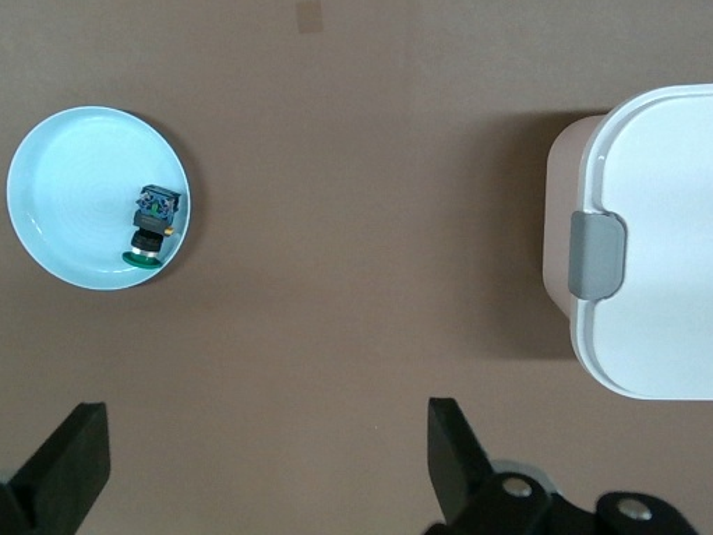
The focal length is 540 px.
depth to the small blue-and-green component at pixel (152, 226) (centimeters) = 52.6
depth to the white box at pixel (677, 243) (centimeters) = 38.8
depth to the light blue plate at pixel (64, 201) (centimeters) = 55.4
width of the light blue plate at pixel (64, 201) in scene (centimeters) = 18.4
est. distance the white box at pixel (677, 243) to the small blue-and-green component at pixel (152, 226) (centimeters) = 44.0
